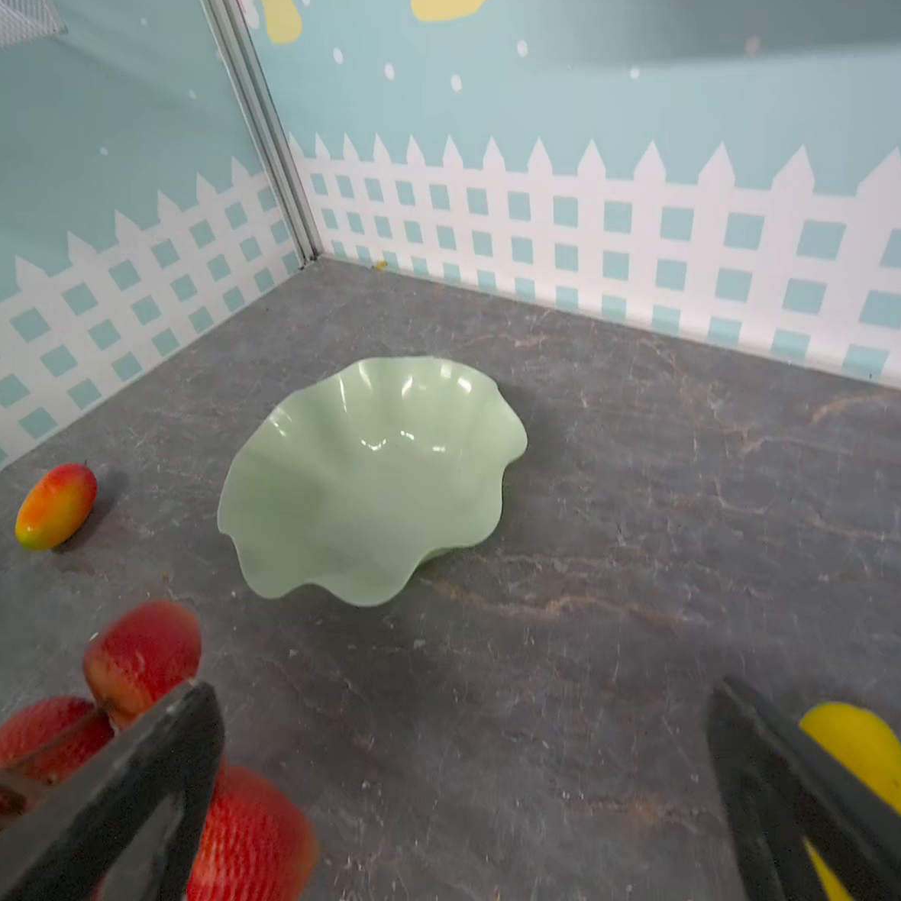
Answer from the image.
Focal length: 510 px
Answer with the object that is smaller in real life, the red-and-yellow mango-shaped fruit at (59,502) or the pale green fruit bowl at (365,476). the red-and-yellow mango-shaped fruit
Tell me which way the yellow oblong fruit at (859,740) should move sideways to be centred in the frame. left
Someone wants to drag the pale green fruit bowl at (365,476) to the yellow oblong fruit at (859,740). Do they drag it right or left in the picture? right
